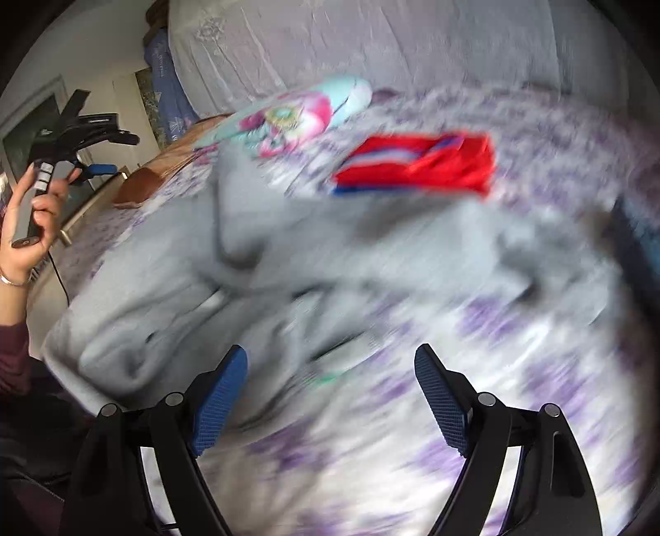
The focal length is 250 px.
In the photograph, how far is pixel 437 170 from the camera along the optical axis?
0.261 meters

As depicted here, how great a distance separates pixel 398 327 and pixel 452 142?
25.7 centimetres

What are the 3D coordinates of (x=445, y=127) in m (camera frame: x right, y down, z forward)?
(0.238, -0.318, 0.427)

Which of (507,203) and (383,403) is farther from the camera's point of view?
(507,203)

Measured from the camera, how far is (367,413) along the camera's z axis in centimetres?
13.6

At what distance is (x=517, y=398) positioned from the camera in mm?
116

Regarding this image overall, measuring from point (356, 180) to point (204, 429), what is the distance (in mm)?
306

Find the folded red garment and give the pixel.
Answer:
[417,164]

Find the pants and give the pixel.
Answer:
[231,264]

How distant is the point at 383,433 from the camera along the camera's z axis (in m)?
0.126

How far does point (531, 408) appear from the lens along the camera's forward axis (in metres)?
0.108

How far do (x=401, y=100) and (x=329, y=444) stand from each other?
0.766 meters

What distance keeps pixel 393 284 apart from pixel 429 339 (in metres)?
0.052

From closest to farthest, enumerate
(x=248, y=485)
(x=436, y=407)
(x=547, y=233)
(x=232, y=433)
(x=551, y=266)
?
(x=436, y=407) < (x=248, y=485) < (x=232, y=433) < (x=551, y=266) < (x=547, y=233)

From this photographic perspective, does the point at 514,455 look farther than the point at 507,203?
No

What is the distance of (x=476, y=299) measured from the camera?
17.4 centimetres

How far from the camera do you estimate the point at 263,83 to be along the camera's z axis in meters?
0.747

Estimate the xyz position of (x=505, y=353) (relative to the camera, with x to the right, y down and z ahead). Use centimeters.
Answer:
(11.8, 5.1, 14.0)

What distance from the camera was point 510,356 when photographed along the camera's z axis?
0.137 metres
